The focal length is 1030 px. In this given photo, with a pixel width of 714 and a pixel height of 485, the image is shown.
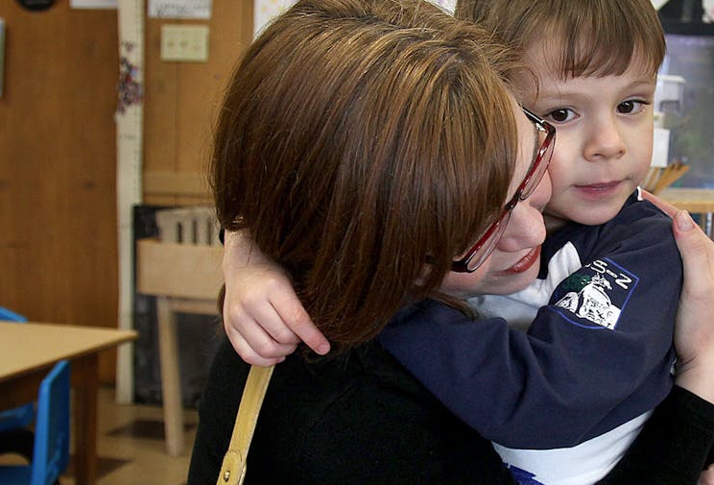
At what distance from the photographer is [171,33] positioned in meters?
4.61

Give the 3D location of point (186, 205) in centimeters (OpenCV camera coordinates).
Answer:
(-74, -16, 464)

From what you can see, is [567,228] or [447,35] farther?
[567,228]

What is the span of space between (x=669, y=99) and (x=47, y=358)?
1642 mm

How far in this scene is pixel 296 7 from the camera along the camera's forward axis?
2.79ft

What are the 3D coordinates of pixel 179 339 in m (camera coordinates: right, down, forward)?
(-0.78, 0.43, 4.69)

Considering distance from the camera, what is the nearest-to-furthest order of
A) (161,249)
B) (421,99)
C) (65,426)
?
(421,99) < (65,426) < (161,249)

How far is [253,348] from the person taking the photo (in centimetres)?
82

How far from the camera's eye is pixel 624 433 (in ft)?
3.06

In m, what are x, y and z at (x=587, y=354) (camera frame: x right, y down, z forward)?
(0.19, 0.09, 0.85)

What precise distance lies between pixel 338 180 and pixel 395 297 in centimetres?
10

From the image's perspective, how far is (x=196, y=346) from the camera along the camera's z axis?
467 cm

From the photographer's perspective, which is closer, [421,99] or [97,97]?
[421,99]

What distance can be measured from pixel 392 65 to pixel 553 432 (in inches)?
12.6

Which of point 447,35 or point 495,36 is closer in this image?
point 447,35

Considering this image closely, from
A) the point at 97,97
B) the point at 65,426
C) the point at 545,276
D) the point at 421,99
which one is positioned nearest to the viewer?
the point at 421,99

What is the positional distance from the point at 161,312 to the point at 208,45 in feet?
3.97

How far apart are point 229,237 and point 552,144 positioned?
325 mm

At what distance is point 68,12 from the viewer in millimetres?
5056

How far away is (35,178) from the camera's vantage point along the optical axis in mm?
5220

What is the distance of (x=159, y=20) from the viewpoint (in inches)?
182

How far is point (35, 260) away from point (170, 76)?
1.27 meters

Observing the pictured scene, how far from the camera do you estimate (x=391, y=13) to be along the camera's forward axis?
2.71 feet
